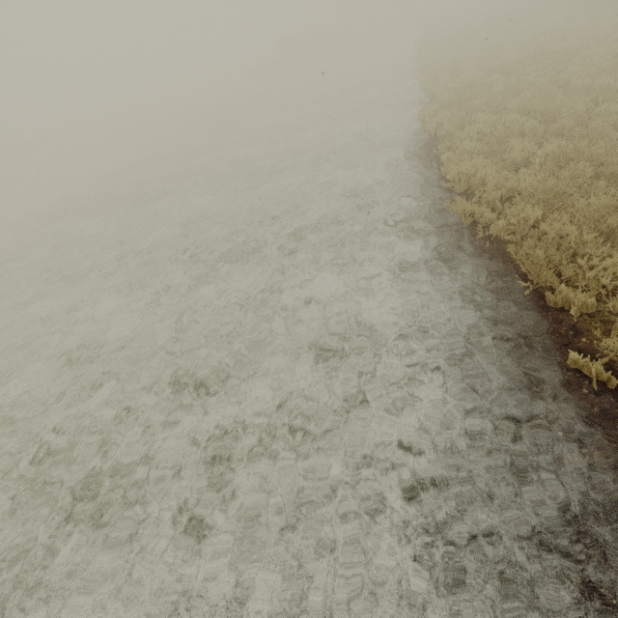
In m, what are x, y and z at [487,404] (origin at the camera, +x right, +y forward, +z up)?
(2.02, 3.50, -1.08)

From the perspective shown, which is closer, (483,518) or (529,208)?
(483,518)

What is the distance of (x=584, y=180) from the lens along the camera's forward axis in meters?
5.07

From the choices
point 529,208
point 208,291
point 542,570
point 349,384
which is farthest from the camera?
point 208,291

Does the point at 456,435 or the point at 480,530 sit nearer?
the point at 480,530

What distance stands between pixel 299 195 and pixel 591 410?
25.9 ft

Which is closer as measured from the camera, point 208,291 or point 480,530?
point 480,530

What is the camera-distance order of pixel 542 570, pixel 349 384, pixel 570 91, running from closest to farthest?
pixel 542 570 < pixel 349 384 < pixel 570 91

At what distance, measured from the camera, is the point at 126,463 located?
4258 millimetres

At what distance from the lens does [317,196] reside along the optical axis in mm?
8609

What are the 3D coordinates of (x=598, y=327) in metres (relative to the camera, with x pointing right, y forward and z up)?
(3.44, 3.68, -0.22)

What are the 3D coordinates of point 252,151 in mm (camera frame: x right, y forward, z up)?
(-2534, 13859, 7081)

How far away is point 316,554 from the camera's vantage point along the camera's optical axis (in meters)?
3.01

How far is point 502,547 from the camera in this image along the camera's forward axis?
8.75 feet

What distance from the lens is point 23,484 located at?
4.45m

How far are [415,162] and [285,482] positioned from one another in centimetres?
841

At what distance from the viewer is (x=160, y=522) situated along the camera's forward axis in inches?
141

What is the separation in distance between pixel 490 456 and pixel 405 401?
102 centimetres

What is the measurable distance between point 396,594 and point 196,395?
344 centimetres

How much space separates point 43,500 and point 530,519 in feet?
18.9

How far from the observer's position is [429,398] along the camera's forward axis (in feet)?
12.4
